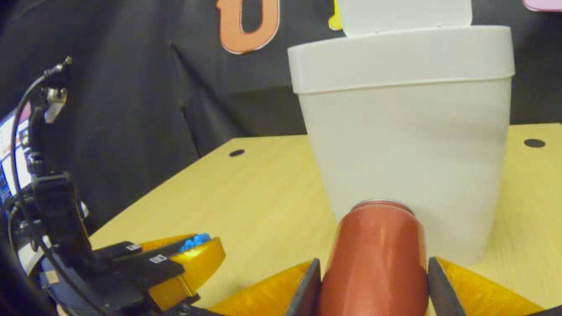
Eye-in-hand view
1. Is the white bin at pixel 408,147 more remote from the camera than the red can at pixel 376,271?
yep
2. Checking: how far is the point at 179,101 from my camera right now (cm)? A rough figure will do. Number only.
110
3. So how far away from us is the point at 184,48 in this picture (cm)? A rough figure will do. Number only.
102
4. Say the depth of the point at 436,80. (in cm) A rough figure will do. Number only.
16
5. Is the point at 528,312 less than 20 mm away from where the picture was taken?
nope
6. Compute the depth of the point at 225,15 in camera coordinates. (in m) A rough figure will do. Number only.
0.90
